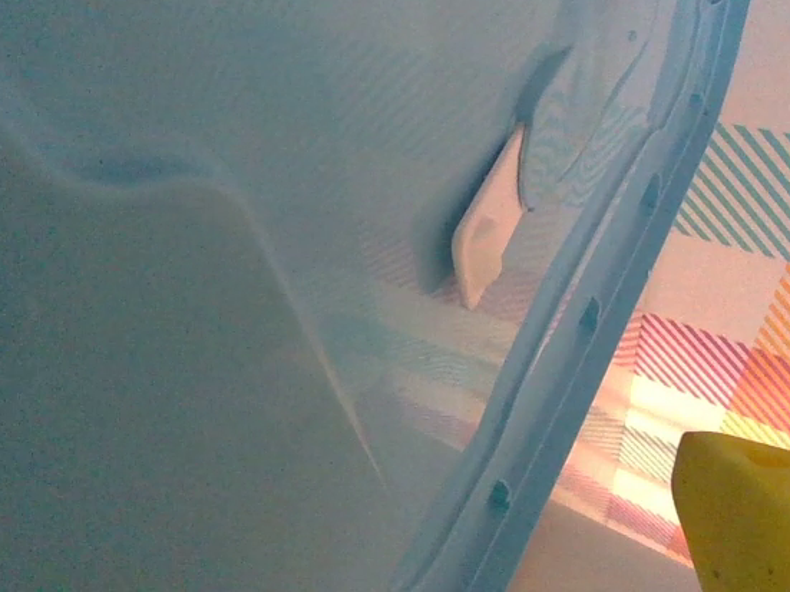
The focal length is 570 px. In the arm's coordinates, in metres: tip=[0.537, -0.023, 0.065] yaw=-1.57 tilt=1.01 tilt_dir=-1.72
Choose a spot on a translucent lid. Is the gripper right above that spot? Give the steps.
Translucent lid: pixel (277, 264)
Going straight down, the gripper lands at: (307, 389)
Offset right in the picture ≈ 0.000 m
Offset up in the picture ≈ 0.027 m
Picture right, in the arm's axes = (cos(yaw), sin(yaw)) = (cos(-1.57), sin(-1.57)) = (0.001, -1.000)
Picture up, in the arm's axes = (-sin(yaw), cos(yaw)) = (1.000, 0.001)
Move = offset right · picture right + offset up · picture up = 0.000 · (0.001, -1.000) + 0.027 · (1.000, 0.001) = (0.027, 0.000) m
Goal = tip + move = (0.537, -0.023) + (0.027, 0.000) = (0.564, -0.023) m
Distance to move = √(0.027² + 0.000²) = 0.027 m
Lined up (within 0.02 m)? 0.027 ≥ 0.02, so no
